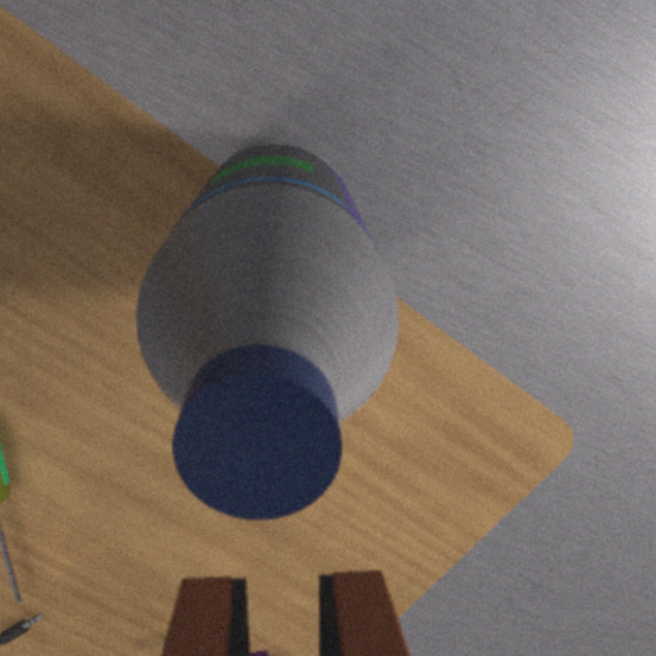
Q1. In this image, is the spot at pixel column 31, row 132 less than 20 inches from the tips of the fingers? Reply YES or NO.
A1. YES.

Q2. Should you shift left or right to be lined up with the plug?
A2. left

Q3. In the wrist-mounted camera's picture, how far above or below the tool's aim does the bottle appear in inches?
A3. 0.9 up

